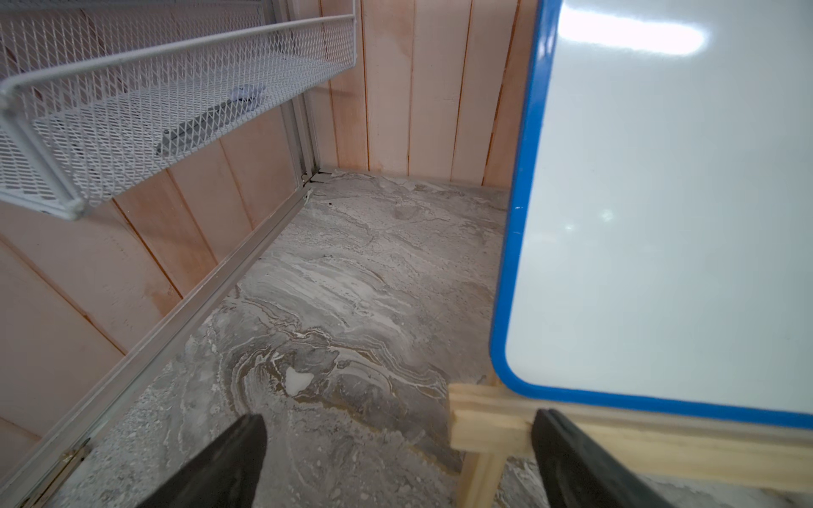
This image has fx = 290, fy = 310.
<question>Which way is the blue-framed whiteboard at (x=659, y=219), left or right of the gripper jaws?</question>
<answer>right</answer>
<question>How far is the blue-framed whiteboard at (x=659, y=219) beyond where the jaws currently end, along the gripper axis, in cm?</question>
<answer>2.2</answer>
